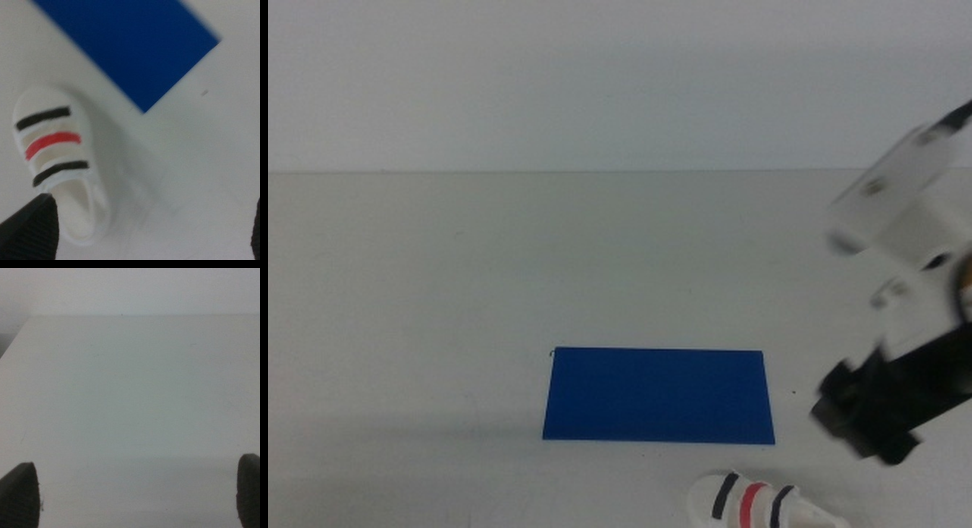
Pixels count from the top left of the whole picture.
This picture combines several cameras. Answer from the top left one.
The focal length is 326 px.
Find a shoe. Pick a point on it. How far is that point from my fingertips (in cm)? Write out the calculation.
Where the fingertips would meet: at (157, 216), depth ≈ 11.9 cm
Shoe: at (56, 165), depth ≈ 21.7 cm
Forward = object depth - fingertip depth = 21.7 - 11.9 = 9.8 cm
Right of the fingertips ≈ -6.2 cm
Down from the fingertips ≈ -0.7 cm
Total distance = √(forward² + right² + down²) = √(9.8² + (-6.2)² + (-0.7)²) = 11.6 cm
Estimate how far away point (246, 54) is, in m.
0.288
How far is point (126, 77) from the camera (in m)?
0.276
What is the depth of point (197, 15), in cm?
28.4
